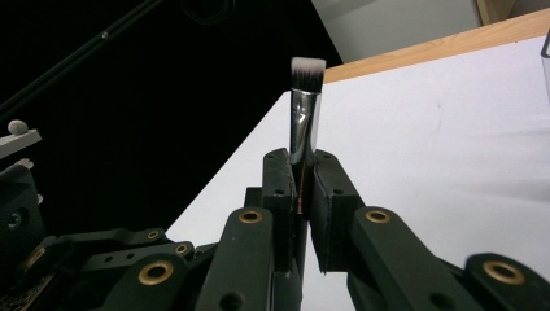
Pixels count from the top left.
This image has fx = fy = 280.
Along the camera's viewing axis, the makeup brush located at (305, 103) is 9 cm out.
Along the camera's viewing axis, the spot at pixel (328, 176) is 9 cm out.
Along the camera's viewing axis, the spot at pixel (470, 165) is 24 cm out.
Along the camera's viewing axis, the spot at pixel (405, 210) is 24 cm out.
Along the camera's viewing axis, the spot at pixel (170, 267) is 6 cm out.
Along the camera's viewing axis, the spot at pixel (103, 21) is 106 cm out.
